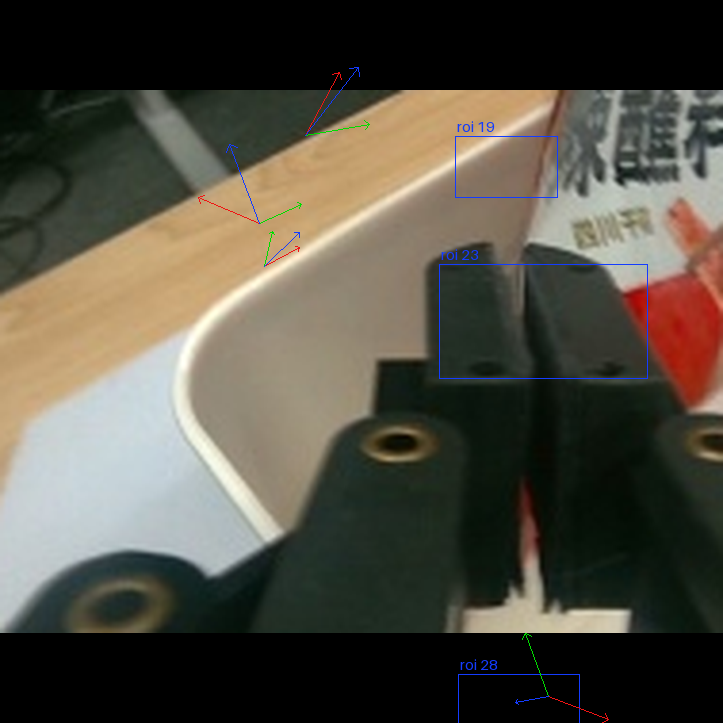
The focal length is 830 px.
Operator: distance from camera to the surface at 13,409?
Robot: 0.32 metres
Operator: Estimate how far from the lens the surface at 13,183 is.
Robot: 1.62 metres
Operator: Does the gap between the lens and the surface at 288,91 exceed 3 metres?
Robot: No
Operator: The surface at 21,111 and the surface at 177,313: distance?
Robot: 1.40 metres
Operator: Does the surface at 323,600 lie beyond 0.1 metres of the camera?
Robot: No
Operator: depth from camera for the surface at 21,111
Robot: 1.56 metres
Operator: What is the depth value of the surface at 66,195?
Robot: 1.57 metres
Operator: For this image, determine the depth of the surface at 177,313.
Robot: 0.34 metres
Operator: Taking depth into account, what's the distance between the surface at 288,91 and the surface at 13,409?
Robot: 1.45 metres
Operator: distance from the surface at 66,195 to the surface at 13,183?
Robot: 0.13 metres
